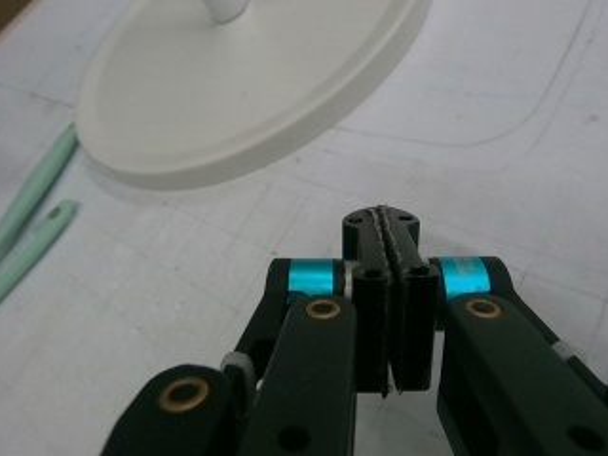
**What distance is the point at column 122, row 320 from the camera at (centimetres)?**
16.5 cm

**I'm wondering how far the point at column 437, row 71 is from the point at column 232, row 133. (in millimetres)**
85 mm

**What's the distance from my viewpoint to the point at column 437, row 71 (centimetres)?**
15.6 cm

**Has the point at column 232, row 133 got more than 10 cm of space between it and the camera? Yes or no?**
yes

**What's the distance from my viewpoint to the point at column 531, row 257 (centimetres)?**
10.9 cm

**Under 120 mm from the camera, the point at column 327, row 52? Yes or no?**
no

